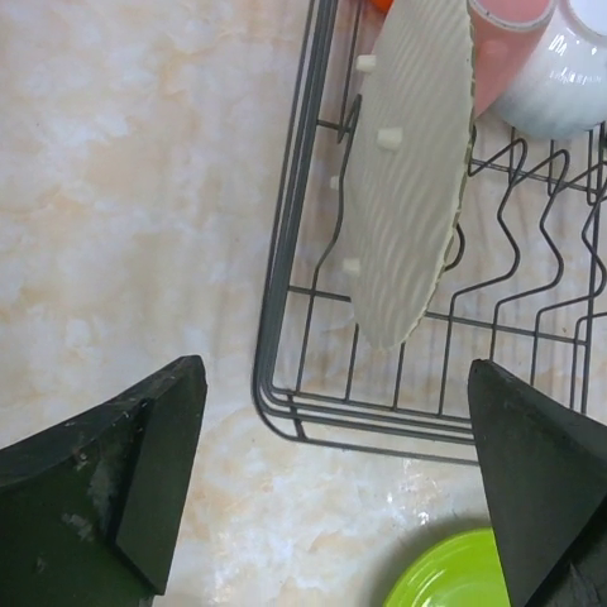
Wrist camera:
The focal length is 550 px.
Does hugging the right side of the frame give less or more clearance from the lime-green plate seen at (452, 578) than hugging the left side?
less

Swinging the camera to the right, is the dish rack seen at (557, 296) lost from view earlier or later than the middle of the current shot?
later

